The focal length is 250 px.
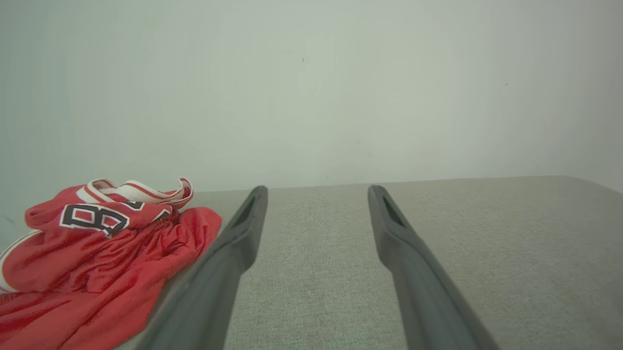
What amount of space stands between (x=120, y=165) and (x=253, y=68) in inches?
17.10

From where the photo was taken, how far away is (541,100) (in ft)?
2.236

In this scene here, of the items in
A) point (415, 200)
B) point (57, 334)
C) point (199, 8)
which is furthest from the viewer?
point (199, 8)

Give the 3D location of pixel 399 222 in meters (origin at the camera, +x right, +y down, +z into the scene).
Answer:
(0.030, 0.016, 0.086)

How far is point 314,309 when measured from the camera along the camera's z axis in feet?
0.734

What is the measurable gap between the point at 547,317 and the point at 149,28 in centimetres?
82.4

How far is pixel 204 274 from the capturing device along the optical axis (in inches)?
2.61

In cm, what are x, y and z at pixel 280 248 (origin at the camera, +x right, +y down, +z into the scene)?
(-3.7, 8.8, 29.8)

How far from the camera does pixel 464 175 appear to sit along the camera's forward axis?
73.8cm

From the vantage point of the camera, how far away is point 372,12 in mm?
591

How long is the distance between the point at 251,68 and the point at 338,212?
432 mm

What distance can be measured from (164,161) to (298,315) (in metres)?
0.601

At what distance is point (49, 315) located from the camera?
0.177 metres

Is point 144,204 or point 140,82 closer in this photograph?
point 144,204

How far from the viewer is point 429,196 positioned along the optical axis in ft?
1.414

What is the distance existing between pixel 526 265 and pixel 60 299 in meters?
0.462

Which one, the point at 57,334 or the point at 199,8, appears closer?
the point at 57,334

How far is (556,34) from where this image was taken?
626 millimetres

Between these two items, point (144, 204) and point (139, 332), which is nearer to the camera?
point (139, 332)

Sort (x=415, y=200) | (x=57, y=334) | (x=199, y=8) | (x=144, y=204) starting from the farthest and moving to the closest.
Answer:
(x=199, y=8) > (x=415, y=200) > (x=144, y=204) > (x=57, y=334)

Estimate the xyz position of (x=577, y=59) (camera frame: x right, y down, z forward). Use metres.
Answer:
(0.729, -0.318, 0.649)

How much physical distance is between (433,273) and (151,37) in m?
0.727

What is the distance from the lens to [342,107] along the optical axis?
652 mm
